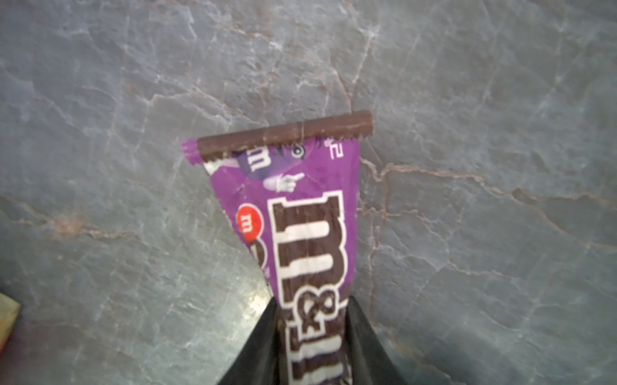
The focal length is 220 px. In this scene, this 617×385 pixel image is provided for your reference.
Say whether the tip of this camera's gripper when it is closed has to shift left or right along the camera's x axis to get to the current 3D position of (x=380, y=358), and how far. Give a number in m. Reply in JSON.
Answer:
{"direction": "right", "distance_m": 0.017}

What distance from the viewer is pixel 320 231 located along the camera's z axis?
0.068m

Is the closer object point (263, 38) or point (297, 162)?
point (297, 162)

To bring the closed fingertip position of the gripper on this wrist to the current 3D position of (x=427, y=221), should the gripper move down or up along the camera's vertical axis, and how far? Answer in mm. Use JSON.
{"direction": "up", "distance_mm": 37}

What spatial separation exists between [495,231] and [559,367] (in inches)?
2.54

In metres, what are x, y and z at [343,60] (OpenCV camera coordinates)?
(0.014, -0.049, 0.089)

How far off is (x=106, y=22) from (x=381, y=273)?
159 mm

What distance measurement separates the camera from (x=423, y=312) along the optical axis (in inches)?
3.80

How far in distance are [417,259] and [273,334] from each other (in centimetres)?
6.6

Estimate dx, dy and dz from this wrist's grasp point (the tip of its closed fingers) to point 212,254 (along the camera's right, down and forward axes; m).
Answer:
(-0.046, -0.021, 0.006)

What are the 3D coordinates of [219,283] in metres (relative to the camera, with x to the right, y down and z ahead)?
(-0.043, 0.043, 0.102)

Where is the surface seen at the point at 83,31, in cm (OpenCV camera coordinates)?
(-10.1, -6.4, 9.6)

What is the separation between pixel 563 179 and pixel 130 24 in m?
0.192

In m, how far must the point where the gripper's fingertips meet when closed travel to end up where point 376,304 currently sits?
0.029

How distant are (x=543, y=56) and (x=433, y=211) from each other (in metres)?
0.069

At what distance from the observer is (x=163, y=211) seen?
0.332 ft

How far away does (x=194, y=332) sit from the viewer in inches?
4.17

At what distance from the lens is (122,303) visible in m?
0.108

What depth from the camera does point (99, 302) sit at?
0.356ft

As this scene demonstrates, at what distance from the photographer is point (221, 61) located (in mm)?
93

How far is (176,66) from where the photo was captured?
9.4 centimetres

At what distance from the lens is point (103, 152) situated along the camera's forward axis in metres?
0.101

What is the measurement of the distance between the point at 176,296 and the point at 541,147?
171 mm

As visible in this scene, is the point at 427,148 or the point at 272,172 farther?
the point at 427,148
